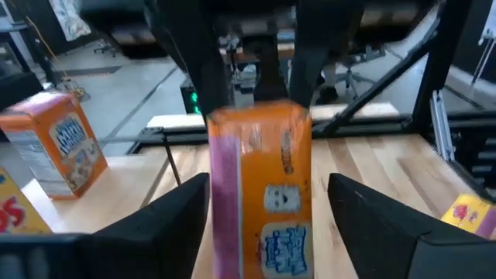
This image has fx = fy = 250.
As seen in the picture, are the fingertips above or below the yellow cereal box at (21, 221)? above
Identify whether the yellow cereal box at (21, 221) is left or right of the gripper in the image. left
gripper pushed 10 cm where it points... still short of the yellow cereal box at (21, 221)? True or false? false
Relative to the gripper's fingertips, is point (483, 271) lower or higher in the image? lower
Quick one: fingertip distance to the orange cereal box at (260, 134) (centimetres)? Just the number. 2.6
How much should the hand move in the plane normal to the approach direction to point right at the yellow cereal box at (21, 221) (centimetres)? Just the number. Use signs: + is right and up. (-20.5, -8.1)
